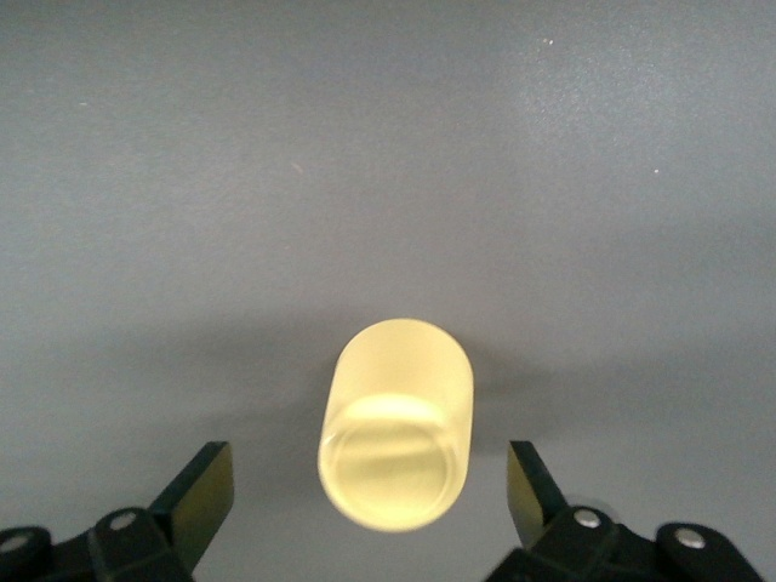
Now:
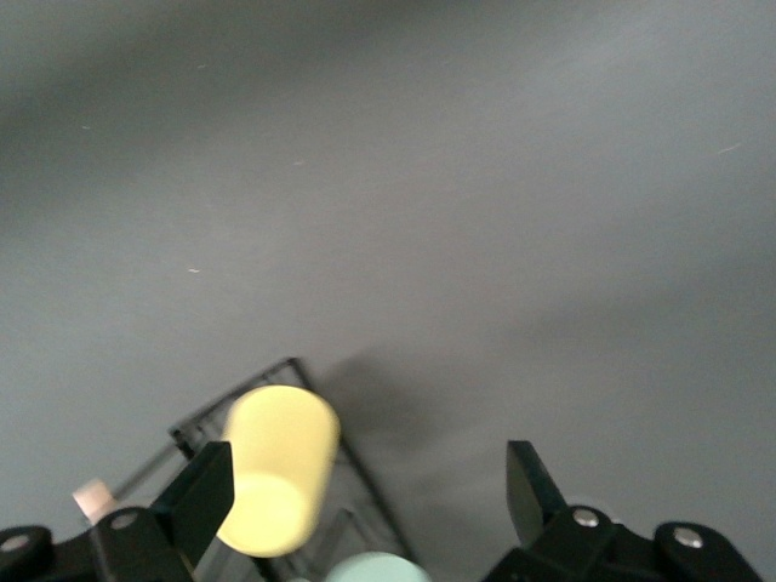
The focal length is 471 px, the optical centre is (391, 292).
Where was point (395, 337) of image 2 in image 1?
out of view
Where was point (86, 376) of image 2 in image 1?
out of view
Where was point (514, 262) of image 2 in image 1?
[143, 412]
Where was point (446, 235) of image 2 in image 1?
[55, 350]
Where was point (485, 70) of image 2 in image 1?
[144, 136]
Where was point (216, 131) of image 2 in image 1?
out of view
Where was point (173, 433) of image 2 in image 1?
out of view
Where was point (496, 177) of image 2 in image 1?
[135, 292]
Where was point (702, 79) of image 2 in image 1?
[447, 245]
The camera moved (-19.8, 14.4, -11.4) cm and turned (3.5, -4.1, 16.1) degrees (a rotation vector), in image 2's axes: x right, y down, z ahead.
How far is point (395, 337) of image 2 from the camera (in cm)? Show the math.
Same point in image 1: out of view, so can't triangulate
Depth ≈ 40.0 cm
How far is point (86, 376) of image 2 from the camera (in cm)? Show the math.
Same point in image 1: out of view, so can't triangulate
Depth ≈ 42.2 cm
